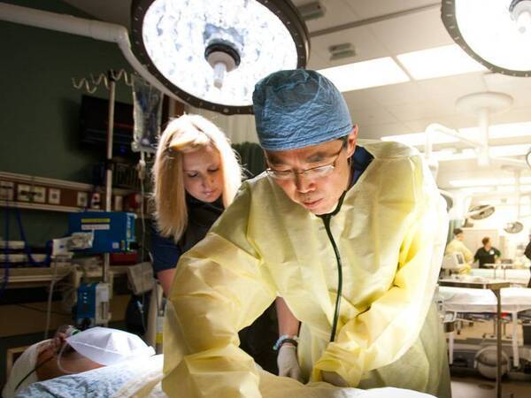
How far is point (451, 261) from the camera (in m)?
3.809
